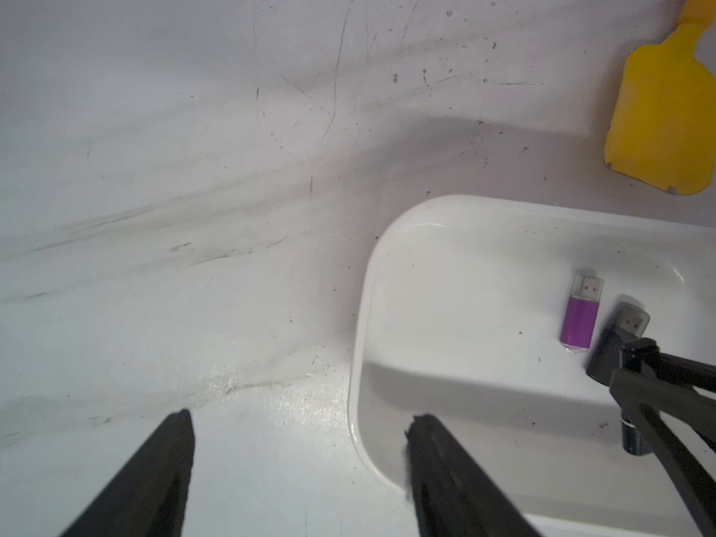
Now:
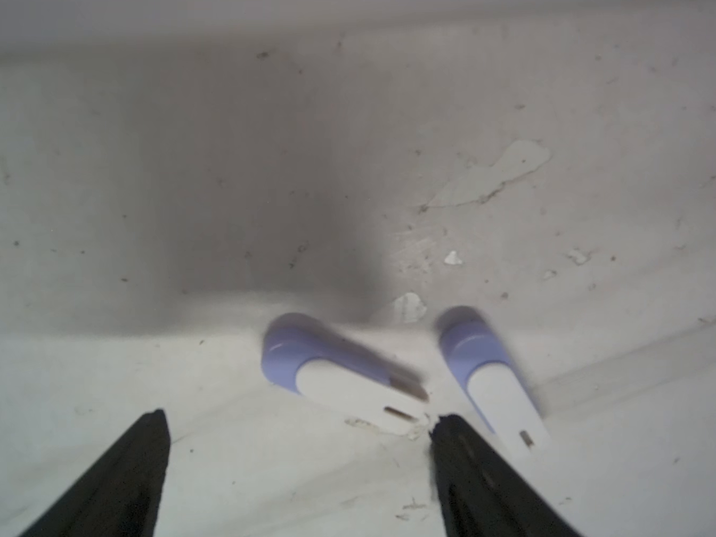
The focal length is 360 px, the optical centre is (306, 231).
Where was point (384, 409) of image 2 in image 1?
out of view
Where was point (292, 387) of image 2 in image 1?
out of view
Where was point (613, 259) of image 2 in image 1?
out of view
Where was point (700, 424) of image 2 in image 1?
out of view
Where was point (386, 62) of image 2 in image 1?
[559, 460]
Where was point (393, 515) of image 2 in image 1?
out of view
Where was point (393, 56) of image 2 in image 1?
[562, 459]
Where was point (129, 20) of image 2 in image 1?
[476, 427]
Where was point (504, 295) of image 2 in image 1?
out of view
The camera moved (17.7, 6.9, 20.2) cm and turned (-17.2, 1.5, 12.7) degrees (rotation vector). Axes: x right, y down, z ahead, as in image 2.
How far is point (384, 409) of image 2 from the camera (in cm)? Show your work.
In image 1: out of view, so can't triangulate
Depth: about 12.2 cm
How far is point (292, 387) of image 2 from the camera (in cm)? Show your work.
In image 1: out of view, so can't triangulate
Depth: about 11.7 cm
